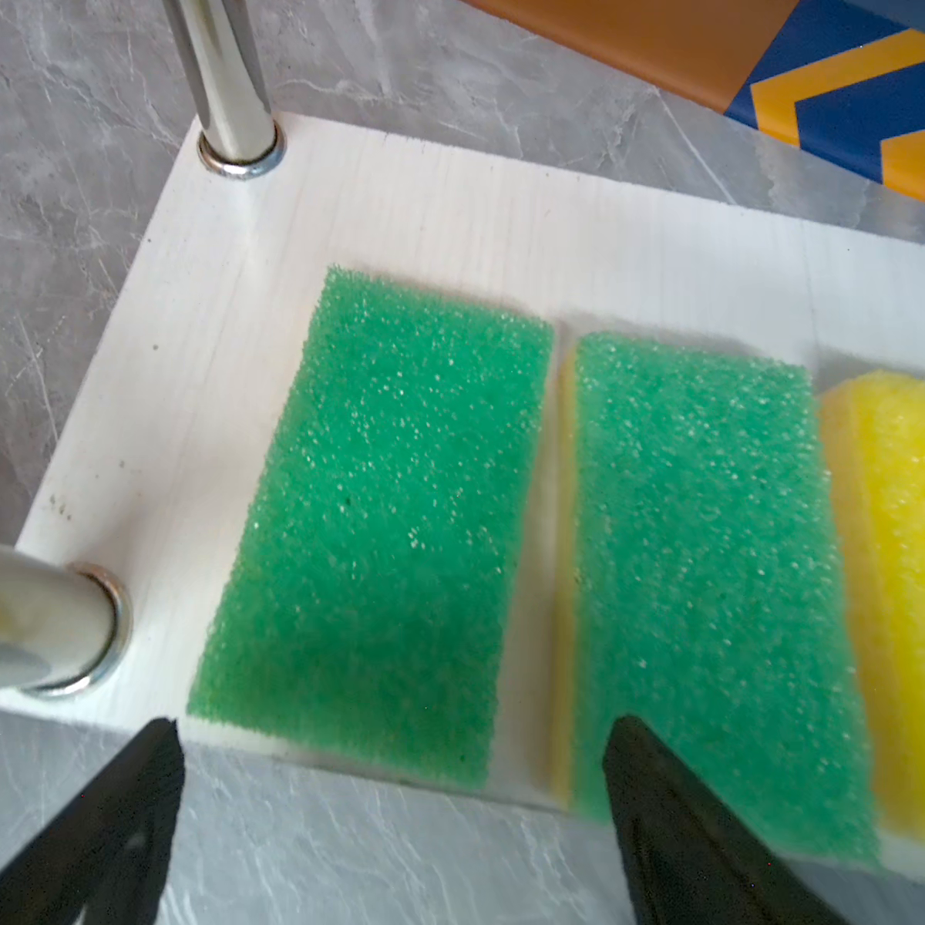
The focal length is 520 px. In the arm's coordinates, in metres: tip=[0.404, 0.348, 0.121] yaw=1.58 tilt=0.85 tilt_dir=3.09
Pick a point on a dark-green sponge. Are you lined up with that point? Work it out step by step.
Dark-green sponge: pixel (360, 621)
Going straight down, the gripper lands at: (390, 733)
Error right in the picture ≈ -0.007 m
Error up in the picture ≈ 0.021 m
Picture right, in the arm's axes = (cos(yaw), sin(yaw)) = (cos(1.58), sin(1.58)) = (-0.009, 1.000)
Picture up, in the arm's axes = (-sin(yaw), cos(yaw)) = (-1.000, -0.009)
Move = error right · picture right + error up · picture up = -0.007 · (-0.009, 1.000) + 0.021 · (-1.000, -0.009) = (-0.021, -0.007) m
Target = tip + move = (0.404, 0.348) + (-0.021, -0.007) = (0.383, 0.341) m
Length of the move = √((-0.021)² + (-0.007)²) = 0.022 m
Lined up (within 0.02 m)? 0.022 ≥ 0.02, so no
